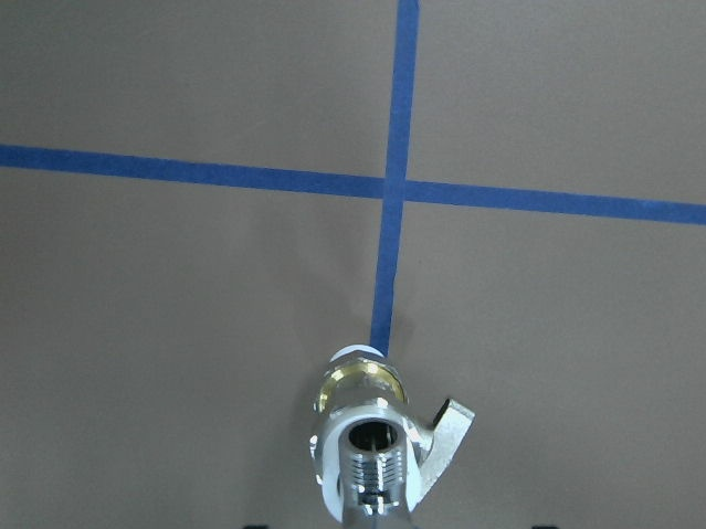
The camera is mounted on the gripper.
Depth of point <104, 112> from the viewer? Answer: About 9.2 inches.
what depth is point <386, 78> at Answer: About 9.3 inches.
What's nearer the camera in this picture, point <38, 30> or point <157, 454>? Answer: Point <38, 30>.
